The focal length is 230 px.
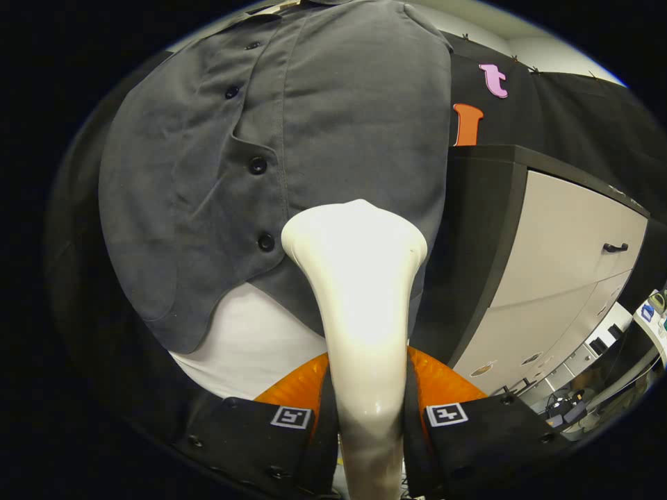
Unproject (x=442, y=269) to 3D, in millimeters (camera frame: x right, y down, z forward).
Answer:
(126, 25, 241)

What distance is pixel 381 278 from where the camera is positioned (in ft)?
0.393

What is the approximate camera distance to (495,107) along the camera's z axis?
0.675 m

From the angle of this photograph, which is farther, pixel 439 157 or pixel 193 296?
pixel 193 296

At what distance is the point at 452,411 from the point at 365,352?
5.4cm

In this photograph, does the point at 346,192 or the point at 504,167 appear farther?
the point at 346,192

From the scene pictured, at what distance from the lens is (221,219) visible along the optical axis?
18.9 cm

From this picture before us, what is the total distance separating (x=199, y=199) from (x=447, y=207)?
9.80 inches

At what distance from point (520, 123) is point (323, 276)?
4.473ft

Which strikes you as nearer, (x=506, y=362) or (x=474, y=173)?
(x=474, y=173)

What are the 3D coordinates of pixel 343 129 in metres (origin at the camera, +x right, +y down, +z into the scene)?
(0.004, -0.122, 0.175)

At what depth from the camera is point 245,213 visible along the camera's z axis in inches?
7.41

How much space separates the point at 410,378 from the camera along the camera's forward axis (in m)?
0.090

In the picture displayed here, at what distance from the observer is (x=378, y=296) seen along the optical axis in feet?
0.375

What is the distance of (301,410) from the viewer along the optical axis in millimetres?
66

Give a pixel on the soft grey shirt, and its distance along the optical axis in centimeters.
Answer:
(337, 119), 17.1 centimeters

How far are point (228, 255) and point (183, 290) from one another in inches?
3.16

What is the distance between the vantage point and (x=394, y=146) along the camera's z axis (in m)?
0.176
